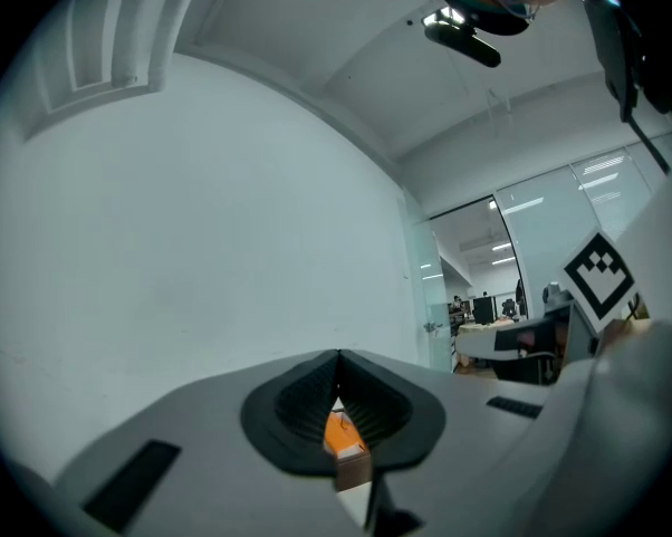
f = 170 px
Can you tell if the point at (348, 121) is more than 300 cm away from the camera?
A: Yes
B: No
B
Going by depth from the camera, is the point at (423, 219) the nearer one relative to the point at (272, 281)?
A: Yes
B: No
B
Estimate how far from the lens the point at (193, 246) is.
A: 40 cm
B: 68 cm
A
What depth would a depth sensor at the camera report for the point at (469, 141)?
A: 151 cm
B: 85 cm
A
